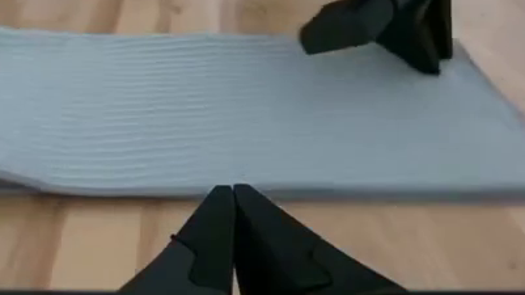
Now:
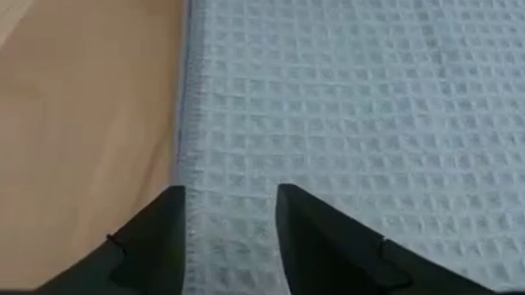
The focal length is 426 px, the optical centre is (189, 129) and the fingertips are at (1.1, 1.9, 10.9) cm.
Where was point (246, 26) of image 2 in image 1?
out of view
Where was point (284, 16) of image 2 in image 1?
[6, 87]
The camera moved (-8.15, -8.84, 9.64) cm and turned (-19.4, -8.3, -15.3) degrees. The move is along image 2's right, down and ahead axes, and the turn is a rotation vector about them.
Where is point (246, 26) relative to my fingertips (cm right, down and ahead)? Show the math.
Match in image 1: out of view, so can't triangulate
Depth by eye: about 17.0 cm
Right of the camera = (x - centre x) * depth / focal length = (246 - 189) * 17.0 / 426 = 2.3 cm
Down from the camera = (y - centre y) * depth / focal length = (26 - 129) * 17.0 / 426 = -4.1 cm
From the fingertips = (right, down, depth) - fingertips = (2.3, -4.1, 17.0) - (1.1, 1.9, 10.9) = (1.2, -6.0, 6.1) cm
Between the fingers? no
